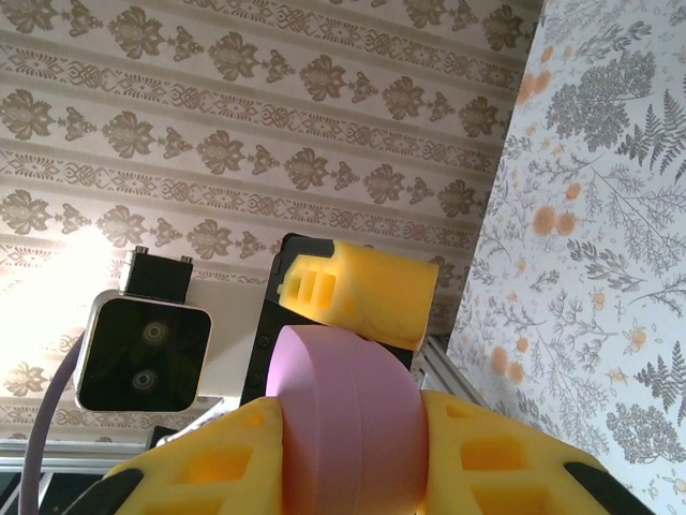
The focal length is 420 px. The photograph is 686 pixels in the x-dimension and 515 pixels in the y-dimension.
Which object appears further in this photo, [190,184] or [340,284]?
[190,184]

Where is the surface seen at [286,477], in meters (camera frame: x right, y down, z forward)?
(-0.011, 0.040, 0.076)

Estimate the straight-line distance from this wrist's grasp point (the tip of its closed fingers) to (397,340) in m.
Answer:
0.03

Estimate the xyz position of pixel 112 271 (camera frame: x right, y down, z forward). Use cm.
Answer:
(-37.9, 2.4, 67.3)

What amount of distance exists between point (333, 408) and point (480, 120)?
72.8 cm

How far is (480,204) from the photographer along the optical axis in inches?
29.79

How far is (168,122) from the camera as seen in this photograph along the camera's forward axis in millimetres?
628

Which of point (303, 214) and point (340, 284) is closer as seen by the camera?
point (340, 284)

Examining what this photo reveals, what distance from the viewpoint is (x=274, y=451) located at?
0.244 ft

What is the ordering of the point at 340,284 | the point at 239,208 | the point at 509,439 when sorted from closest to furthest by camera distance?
the point at 509,439
the point at 340,284
the point at 239,208

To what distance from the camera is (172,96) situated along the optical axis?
0.62m

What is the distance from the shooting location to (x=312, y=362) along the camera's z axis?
83 mm

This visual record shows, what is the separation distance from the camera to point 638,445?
1.228ft

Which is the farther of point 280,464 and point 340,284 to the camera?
point 340,284

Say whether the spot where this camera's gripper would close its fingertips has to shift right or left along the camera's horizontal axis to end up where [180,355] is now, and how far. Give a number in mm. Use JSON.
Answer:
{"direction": "left", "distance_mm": 66}

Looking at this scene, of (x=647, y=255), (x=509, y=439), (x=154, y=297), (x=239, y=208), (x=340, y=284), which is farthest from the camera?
(x=239, y=208)

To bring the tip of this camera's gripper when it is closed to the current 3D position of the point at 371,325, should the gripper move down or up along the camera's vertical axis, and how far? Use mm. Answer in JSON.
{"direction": "up", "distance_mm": 18}

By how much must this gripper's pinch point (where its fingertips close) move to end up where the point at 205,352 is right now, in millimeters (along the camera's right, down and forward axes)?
(-58, 3, 76)

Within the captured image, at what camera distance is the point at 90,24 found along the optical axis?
0.57m

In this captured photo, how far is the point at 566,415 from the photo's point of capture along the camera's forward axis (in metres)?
0.46

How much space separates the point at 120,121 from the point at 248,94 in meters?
0.19

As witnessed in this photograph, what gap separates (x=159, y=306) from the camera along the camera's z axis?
159 millimetres

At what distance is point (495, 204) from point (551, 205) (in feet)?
0.43

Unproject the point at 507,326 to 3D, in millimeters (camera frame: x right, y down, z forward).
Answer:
(225, 97, 583)

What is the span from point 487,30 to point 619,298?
0.49 metres

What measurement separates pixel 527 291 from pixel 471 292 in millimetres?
143
